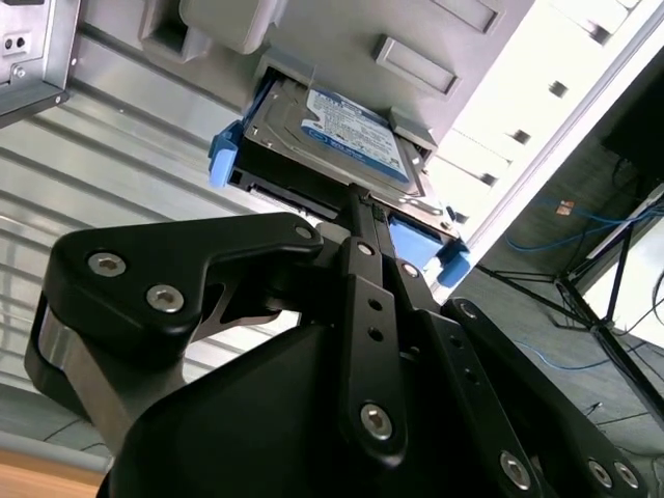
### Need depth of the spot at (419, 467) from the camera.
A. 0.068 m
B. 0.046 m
A.

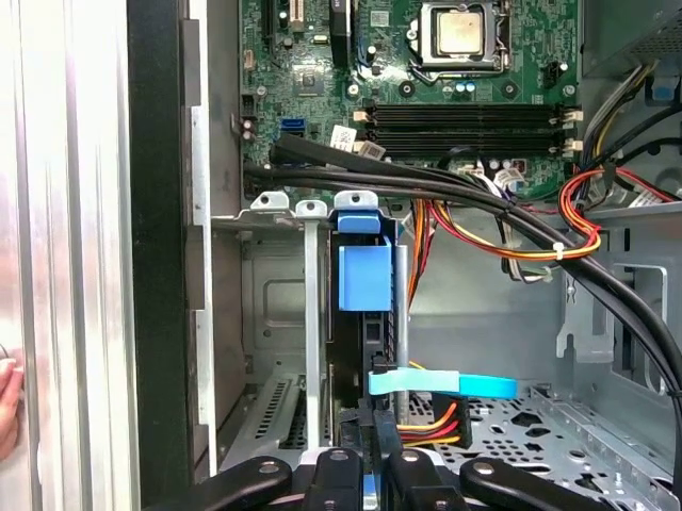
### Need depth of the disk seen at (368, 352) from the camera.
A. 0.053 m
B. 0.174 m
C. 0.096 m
B.

